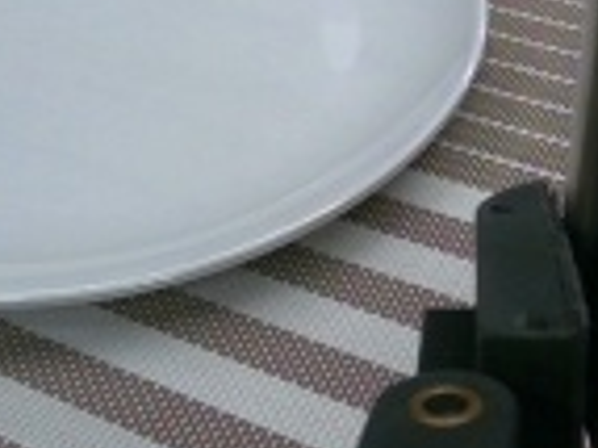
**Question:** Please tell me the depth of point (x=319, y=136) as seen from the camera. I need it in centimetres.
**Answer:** 24.3cm

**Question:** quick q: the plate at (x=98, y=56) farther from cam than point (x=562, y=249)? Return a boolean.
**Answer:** true

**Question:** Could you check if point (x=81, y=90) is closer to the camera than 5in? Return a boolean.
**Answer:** false

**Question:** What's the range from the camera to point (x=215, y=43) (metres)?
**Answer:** 0.278m

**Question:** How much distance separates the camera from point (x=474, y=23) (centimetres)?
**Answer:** 24.3cm

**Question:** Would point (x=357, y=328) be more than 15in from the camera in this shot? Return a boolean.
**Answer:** false

